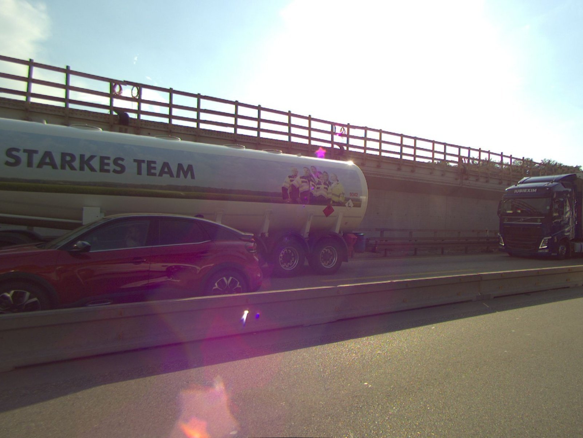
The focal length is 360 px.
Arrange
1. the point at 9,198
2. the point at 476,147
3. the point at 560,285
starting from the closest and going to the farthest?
the point at 9,198, the point at 560,285, the point at 476,147

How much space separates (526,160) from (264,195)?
86.8 ft

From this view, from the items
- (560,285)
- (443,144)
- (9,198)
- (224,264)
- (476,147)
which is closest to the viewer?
(224,264)

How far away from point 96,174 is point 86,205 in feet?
2.28

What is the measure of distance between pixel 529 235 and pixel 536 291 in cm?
1061

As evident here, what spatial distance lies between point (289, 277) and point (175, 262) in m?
4.18

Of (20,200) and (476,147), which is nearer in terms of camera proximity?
(20,200)

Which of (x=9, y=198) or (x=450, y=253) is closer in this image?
(x=9, y=198)

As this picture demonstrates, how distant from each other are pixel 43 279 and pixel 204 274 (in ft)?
6.67

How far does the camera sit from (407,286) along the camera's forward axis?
20.8 ft

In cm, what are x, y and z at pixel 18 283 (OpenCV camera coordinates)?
(-329, 74, 433)

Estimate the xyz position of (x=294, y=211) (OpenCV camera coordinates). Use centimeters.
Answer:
(10, -20, 990)

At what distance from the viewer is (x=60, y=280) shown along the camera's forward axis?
180 inches

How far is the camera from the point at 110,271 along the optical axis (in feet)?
15.8

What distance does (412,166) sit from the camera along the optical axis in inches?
826

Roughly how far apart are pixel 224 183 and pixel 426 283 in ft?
16.5

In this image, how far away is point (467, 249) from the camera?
66.2ft

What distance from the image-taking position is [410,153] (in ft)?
68.8

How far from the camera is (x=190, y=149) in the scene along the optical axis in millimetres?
8556

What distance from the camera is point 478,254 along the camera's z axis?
16.9 meters

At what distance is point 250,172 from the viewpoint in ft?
29.8

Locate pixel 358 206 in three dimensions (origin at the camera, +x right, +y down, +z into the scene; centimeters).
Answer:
(205, -38, 1098)

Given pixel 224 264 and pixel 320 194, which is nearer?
pixel 224 264
